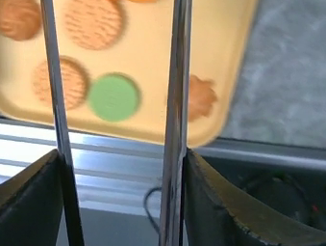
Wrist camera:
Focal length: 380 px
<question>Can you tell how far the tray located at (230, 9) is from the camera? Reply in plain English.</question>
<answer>The distance between the lens and the tray located at (230, 9) is 30.6 cm.</answer>
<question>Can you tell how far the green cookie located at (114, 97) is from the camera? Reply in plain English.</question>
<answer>The distance between the lens and the green cookie located at (114, 97) is 33.6 cm.</answer>
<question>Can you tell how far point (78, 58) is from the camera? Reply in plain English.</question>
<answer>The distance between the lens and point (78, 58) is 32.6 cm.</answer>
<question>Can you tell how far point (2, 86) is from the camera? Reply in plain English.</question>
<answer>The distance between the lens and point (2, 86) is 34.0 cm.</answer>
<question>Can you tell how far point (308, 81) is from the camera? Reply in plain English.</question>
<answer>The distance between the lens and point (308, 81) is 33.4 cm.</answer>
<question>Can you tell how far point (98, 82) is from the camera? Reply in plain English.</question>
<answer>The distance between the lens and point (98, 82) is 33.1 cm.</answer>
